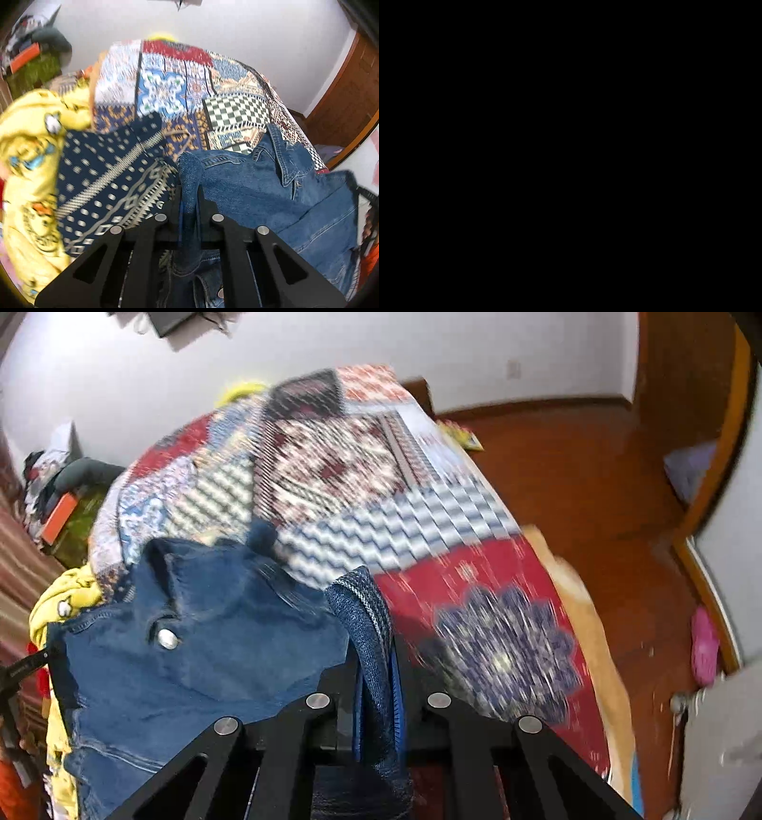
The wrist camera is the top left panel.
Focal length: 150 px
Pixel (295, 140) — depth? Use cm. about 40.3 cm
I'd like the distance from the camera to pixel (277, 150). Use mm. about 204 mm
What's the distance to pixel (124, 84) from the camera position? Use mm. about 284 mm
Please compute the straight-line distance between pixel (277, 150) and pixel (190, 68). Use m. about 0.332 m
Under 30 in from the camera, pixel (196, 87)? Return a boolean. true
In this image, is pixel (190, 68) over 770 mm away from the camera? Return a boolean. false
